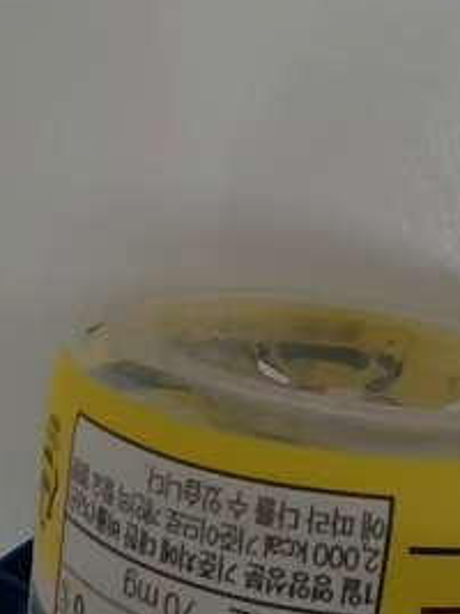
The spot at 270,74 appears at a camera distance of 12 centimeters.
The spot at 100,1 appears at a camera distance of 13 centimeters.
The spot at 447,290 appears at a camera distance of 12 centimeters.
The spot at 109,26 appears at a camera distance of 13 centimeters.
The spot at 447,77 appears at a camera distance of 12 centimeters.
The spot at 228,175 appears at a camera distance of 13 centimeters.
